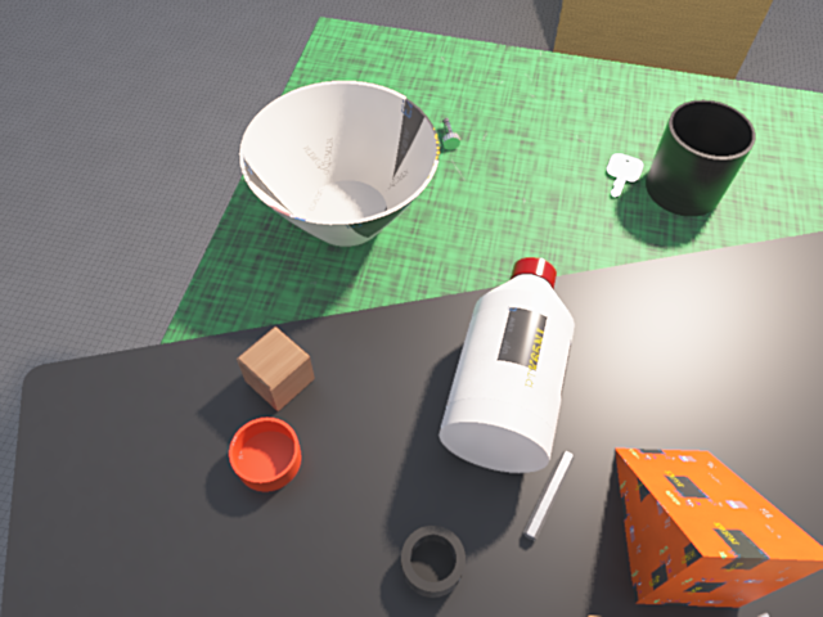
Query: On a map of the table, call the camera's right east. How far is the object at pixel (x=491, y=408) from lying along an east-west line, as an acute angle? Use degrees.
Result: 74 deg
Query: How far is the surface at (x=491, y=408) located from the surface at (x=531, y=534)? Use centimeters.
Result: 8 cm
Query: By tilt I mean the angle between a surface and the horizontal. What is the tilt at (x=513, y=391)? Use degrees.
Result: 6 deg
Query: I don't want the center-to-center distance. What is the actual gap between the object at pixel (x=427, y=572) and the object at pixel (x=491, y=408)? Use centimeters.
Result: 5 cm
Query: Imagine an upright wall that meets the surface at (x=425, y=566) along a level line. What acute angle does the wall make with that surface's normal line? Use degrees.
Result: 0 deg
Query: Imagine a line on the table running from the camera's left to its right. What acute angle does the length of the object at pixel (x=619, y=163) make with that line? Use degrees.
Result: 66 deg
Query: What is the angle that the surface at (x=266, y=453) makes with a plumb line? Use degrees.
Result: 90 deg
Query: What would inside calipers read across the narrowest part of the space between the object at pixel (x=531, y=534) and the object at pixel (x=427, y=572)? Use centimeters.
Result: 4 cm
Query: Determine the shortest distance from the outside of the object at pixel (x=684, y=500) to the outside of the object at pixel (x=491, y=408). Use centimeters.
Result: 5 cm
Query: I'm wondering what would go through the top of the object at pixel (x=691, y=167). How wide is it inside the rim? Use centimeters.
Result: 6 cm
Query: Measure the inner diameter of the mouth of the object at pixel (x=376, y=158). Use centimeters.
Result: 13 cm
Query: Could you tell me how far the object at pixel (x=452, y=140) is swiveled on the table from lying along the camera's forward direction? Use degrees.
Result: 10 deg
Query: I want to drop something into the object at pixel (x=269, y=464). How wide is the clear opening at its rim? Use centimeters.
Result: 4 cm
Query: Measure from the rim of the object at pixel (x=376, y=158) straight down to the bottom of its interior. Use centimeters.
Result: 7 cm
